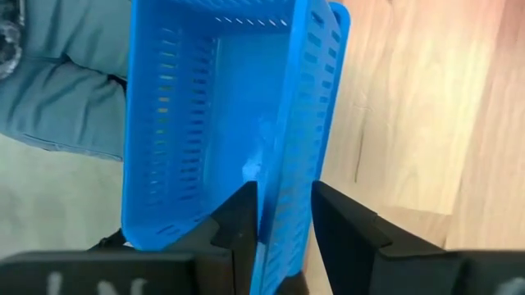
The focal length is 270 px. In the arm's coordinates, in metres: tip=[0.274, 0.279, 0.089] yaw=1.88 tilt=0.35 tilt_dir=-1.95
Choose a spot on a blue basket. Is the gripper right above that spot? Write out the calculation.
Blue basket: pixel (235, 64)
Spot straight below the gripper: (287, 193)
Gap right in the picture ~ -0.057 m
Gap up in the picture ~ 0.069 m
Picture right, in the arm's axes = (cos(yaw), sin(yaw)) = (cos(1.88), sin(1.88)) = (-0.304, 0.953)
Picture up, in the arm's axes = (-sin(yaw), cos(yaw)) = (-0.953, -0.304)
Move = gap right * picture right + gap up * picture up = -0.057 * (-0.304, 0.953) + 0.069 * (-0.953, -0.304) = (-0.048, -0.075) m
Target = tip + move = (0.274, 0.279) + (-0.048, -0.075) = (0.226, 0.204) m
Length of the move = sqrt((-0.048)**2 + (-0.075)**2) = 0.089 m
Lined up (within 0.02 m)? 0.089 >= 0.02, so no
